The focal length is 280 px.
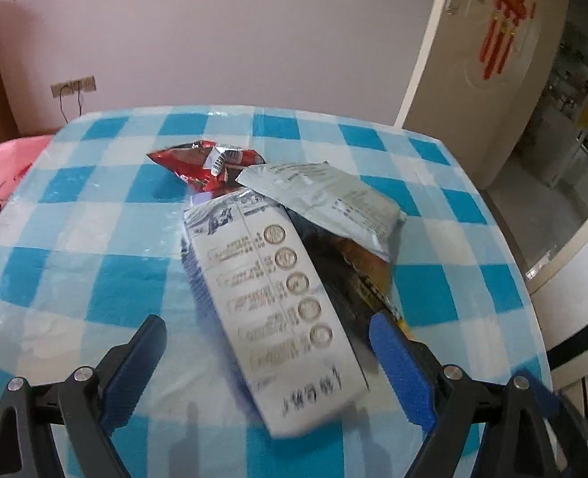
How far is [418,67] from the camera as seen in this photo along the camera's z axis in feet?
2.554

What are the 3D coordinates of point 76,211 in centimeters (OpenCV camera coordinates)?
(-19.7, -2.6, 19.1)

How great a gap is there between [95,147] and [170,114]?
4.28 inches

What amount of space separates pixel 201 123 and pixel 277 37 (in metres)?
1.043

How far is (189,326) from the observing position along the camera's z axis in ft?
0.517

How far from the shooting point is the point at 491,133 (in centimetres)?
111.6

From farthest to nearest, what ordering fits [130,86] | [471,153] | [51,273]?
[471,153] > [130,86] > [51,273]

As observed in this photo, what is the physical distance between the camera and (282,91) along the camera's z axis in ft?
4.025

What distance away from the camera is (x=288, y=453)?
12.1cm

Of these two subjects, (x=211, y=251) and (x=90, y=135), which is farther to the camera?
(x=90, y=135)

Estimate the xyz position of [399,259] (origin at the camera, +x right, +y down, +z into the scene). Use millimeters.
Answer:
(89, 17, 220)

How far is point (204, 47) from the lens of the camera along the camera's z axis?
1000 mm

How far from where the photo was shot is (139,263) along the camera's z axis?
0.578ft

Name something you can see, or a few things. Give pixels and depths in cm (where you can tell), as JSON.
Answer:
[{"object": "open doorway", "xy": [540, 106]}, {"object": "red wrapper", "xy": [205, 164]}, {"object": "grey-white packet", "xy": [325, 200], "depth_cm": 15.6}, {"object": "blue-checked table", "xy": [102, 272], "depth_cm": 16.5}]

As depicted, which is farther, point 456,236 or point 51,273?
point 456,236

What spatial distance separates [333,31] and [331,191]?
123.3 centimetres

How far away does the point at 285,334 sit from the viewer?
0.125 m

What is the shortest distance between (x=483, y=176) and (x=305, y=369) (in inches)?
73.33
